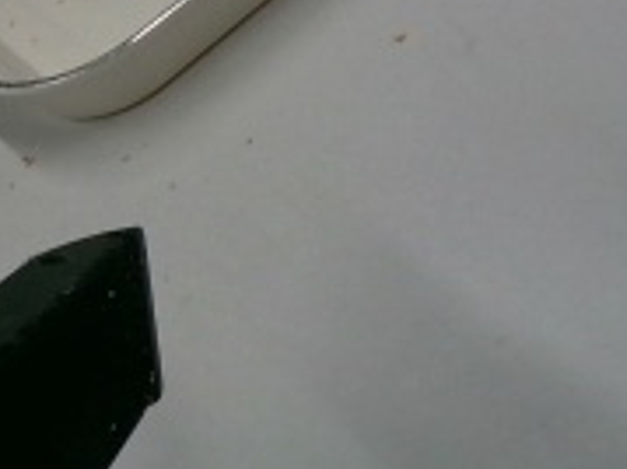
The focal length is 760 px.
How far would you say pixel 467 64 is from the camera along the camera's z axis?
0.16 metres

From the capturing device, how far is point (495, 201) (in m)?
0.14

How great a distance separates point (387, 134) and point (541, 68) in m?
0.03

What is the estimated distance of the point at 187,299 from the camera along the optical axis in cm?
14.9

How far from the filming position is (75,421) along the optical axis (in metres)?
0.08

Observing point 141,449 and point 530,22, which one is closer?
point 141,449

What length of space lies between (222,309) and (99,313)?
6.0 centimetres

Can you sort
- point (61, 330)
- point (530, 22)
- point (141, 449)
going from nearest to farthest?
point (61, 330), point (141, 449), point (530, 22)

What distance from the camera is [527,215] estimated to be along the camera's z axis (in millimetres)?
131

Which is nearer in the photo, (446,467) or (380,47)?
(446,467)

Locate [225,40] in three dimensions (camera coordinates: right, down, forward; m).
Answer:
(-0.020, -0.047, 0.188)

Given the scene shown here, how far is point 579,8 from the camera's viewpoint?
0.15 meters

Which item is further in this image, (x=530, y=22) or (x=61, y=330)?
(x=530, y=22)

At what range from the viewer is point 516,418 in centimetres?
11.3

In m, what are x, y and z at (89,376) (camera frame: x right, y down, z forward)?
(-0.022, 0.014, 0.083)

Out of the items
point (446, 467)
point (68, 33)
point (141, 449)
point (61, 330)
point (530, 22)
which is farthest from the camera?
point (68, 33)

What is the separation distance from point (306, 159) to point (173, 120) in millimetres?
38

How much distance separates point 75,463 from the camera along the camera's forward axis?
0.08 meters

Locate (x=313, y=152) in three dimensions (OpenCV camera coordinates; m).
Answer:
(0.001, -0.017, 0.158)

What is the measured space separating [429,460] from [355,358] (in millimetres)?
22

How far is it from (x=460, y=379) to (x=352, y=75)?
7.6 cm

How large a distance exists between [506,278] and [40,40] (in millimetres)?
144

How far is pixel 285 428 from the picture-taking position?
127 millimetres
